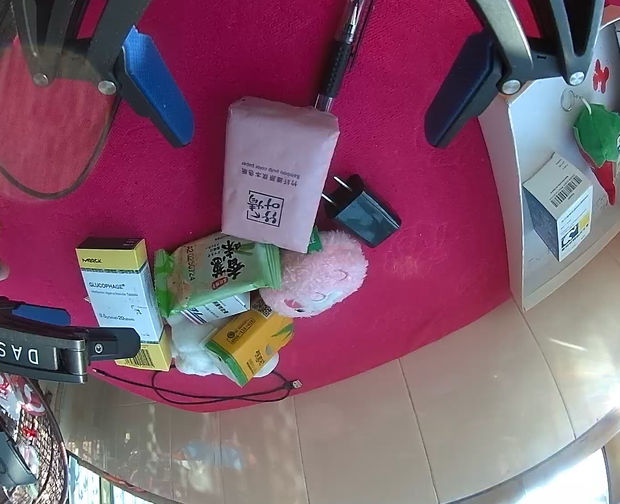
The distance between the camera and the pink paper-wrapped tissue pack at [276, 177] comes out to 121mm.
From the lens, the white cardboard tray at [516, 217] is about 167mm away.
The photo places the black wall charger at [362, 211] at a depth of 160mm.
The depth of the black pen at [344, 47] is 103mm.
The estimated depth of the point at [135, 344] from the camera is 141mm.
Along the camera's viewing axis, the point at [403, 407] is 340mm out.
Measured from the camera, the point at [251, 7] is 88mm away.
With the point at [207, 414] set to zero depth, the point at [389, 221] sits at -347mm.
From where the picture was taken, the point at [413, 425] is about 317mm away.
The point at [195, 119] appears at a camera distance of 124mm.
